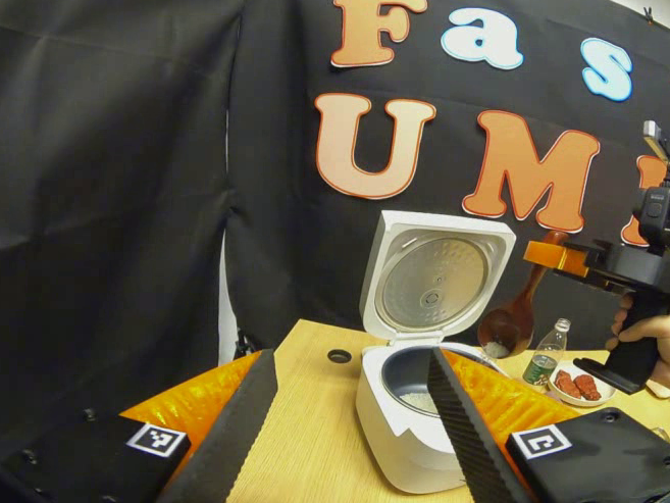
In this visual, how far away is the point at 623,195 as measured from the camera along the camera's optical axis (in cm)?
61.7

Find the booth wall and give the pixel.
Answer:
(57, 189)

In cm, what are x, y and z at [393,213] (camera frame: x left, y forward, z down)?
(-8.4, 46.0, -6.1)

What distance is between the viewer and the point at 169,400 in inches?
3.79

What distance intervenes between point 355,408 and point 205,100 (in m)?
0.925

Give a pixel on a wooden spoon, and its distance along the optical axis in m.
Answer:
(512, 320), 0.421 m

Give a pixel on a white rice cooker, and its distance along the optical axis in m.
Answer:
(414,424), 0.330 m

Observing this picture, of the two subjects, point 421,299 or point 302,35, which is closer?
point 421,299

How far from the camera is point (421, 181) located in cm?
80.8

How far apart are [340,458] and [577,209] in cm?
83.7

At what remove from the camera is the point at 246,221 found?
0.989m

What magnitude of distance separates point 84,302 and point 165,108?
51.7cm

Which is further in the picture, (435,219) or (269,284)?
(269,284)

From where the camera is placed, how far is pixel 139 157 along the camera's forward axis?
1.909 ft

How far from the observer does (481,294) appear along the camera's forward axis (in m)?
0.556

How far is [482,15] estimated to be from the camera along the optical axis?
61.6cm

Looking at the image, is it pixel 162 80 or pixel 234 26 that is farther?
pixel 234 26

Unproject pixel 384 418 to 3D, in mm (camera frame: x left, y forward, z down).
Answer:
(-63, 384, 258)

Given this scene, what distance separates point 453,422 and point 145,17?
872 mm

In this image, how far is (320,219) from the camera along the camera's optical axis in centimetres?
94.4
